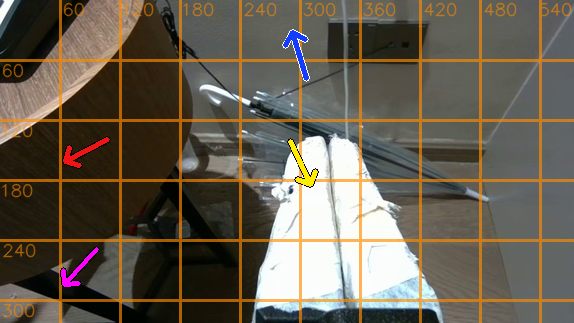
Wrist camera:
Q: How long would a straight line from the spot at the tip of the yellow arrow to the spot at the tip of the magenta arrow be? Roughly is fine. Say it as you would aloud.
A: fifty-two centimetres
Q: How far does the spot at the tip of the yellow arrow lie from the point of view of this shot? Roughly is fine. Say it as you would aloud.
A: nine centimetres
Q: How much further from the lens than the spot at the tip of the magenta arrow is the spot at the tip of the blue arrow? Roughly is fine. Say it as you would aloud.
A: sixteen centimetres
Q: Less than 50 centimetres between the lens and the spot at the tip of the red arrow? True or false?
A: true
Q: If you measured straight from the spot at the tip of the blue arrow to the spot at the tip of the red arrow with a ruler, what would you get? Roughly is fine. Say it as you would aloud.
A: forty-seven centimetres
